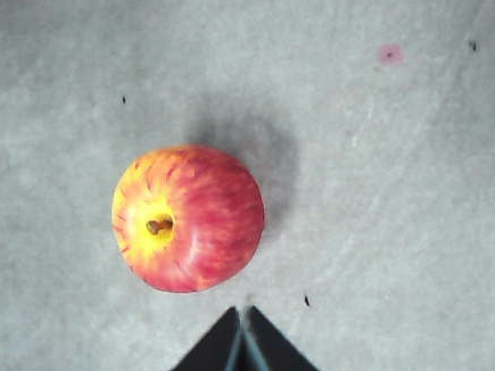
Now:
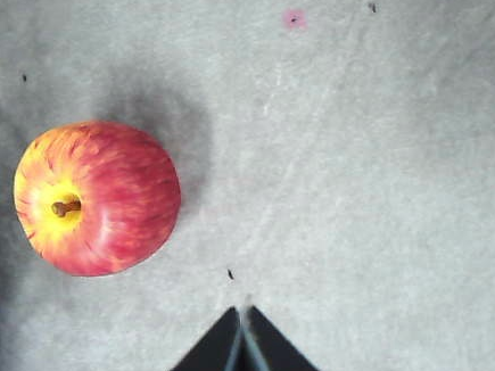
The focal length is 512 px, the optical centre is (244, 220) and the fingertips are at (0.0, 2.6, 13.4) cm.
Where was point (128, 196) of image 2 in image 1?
[218, 219]
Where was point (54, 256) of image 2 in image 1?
[143, 271]
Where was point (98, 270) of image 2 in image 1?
[184, 287]
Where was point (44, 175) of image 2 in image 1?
[143, 195]
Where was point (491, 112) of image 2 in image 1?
out of view
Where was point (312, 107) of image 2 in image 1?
[403, 141]
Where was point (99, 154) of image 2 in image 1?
[195, 178]
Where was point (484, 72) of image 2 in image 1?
out of view
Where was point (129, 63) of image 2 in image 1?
[222, 90]
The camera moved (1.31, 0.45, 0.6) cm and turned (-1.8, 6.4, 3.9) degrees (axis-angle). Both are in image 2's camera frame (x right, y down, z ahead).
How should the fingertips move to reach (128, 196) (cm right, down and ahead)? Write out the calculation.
Match in image 1: (218, 219)
Lens distortion: small
With the camera's turn undone = (218, 219) rotated by (1.8, -6.4, -3.9) degrees = (160, 207)
Parallax in x = 160 − 128 = 32 px
Pixels from centre = 160 − 244 = -84 px
Depth = (focal length × move right − pixels from centre × move ahead) / parallax = (512 × 1.31 − (-84) × 0.6) / 32 = (670.72 − (-50.4)) / 32 = 721.12 / 32 = 22.5 cm
Right of the camera = (x − centre x) × depth / focal length = (128 − 244) × 22.5 / 512 = -5.1 cm
Down from the camera = (y − centre y) × depth / focal length = (196 − 220) × 22.5 / 512 = -1.1 cm
From the fingertips = (right, down, depth) − fingertips = (-5.1, -1.1, 22.5) − (0.0, 2.6, 13.4) = (-5.1, -3.7, 9.1) cm
Between the fingers? no
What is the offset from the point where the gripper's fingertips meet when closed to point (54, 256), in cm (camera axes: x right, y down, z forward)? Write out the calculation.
Match in image 1: (143, 271)
Lens distortion: small
With the camera's turn undone = (143, 271) rotated by (1.8, -6.4, -3.9) degrees = (86, 265)
Parallax in x = 86 − 54 = 32 px
Pixels from centre = 86 − 244 = -158 px
Depth = (focal length × move right − pixels from centre × move ahead) / parallax = (512 × 1.31 − (-158) × 0.6) / 32 = (670.72 − (-94.8)) / 32 = 765.52 / 32 = 23.9 cm
Right of the camera = (x − centre x) × depth / focal length = (54 − 244) × 23.9 / 512 = -8.9 cm
Down from the camera = (y − centre y) × depth / focal length = (256 − 220) × 23.9 / 512 = 1.7 cm
From the fingertips = (right, down, depth) − fingertips = (-8.9, 1.7, 23.9) − (0.0, 2.6, 13.4) = (-8.9, -0.9, 10.5) cm
Between the fingers? no
